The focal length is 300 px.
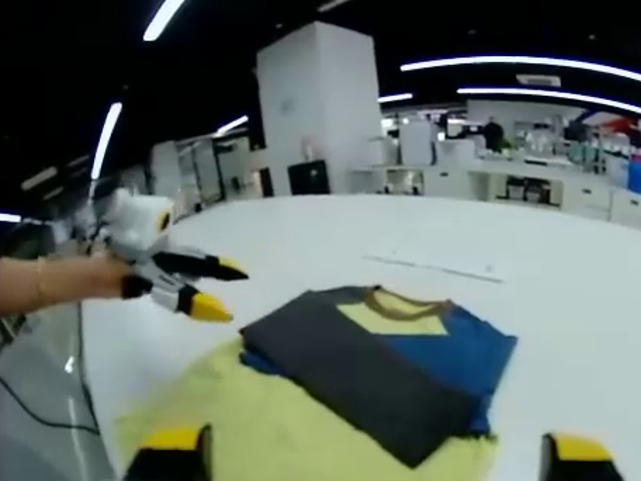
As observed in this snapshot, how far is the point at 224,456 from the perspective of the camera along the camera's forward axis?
0.212 m

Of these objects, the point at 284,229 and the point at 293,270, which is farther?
the point at 284,229

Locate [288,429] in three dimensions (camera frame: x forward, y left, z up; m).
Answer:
(0.235, 0.036, -0.173)

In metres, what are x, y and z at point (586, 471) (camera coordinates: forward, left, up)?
(0.038, -0.075, -0.064)

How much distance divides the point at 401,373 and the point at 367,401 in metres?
0.051

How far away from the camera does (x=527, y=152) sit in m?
4.384

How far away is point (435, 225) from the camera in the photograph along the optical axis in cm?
75.3

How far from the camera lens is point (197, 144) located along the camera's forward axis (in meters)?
5.753

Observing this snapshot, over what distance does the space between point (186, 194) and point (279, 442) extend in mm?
6288

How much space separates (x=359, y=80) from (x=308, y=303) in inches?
130.88

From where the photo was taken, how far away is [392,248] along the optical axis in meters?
0.633

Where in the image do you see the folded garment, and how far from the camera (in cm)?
(381, 362), 29.8 cm

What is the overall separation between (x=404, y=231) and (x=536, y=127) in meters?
6.150

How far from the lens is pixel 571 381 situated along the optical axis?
0.195m

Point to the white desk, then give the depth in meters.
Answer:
(612, 300), 0.292 meters

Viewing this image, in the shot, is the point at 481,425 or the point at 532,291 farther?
the point at 532,291

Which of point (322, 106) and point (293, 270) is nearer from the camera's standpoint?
point (293, 270)

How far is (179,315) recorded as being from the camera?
515 mm

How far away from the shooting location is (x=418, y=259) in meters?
0.557
